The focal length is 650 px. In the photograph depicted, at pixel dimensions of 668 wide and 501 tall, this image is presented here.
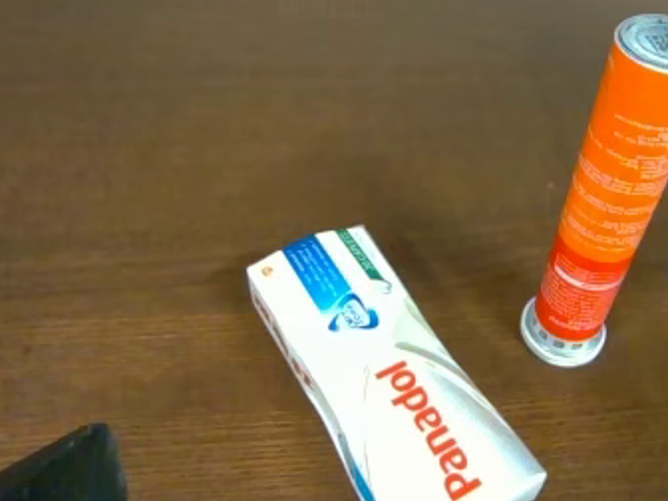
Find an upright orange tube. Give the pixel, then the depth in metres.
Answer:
[623,183], 0.173 metres

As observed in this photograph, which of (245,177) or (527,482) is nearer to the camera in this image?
(527,482)

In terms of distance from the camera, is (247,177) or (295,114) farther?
(295,114)

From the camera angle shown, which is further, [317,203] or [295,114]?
[295,114]

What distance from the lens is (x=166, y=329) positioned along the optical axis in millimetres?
272

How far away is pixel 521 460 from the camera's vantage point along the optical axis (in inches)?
7.75

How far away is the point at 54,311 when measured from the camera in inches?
11.03

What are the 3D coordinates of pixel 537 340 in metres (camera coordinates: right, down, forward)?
(0.081, 0.036, 0.248)

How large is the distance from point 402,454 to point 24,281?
7.12 inches

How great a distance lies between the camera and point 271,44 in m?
0.402

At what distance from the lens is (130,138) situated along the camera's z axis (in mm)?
349

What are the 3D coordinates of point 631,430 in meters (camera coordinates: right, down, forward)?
(0.111, 0.068, 0.229)

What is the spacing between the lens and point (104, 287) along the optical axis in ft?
0.942

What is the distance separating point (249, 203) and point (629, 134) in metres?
0.193

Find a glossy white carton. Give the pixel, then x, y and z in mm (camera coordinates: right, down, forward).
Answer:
[394,404], at (20, 49, 208)

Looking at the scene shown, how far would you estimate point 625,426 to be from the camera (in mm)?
230

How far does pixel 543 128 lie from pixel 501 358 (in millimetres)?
151

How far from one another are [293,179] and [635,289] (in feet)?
0.557

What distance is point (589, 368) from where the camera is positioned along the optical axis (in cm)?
24.7
